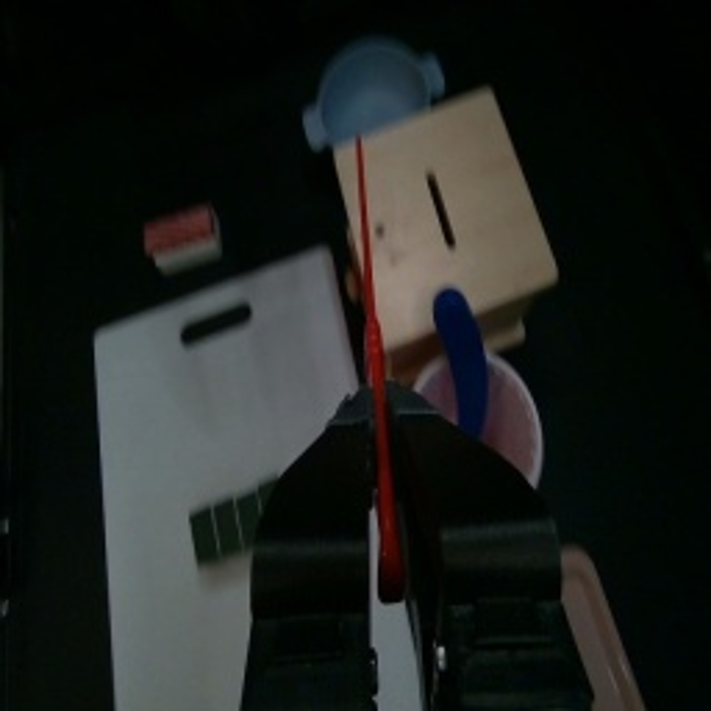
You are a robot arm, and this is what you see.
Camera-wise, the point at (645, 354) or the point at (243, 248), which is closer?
point at (645, 354)
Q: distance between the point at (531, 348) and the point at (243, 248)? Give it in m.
0.324
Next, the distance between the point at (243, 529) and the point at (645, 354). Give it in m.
0.401
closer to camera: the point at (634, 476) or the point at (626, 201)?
point at (634, 476)
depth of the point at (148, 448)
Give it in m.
0.428
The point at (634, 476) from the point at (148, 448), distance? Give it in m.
0.457
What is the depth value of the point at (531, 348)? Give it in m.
0.430
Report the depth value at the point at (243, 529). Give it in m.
0.381
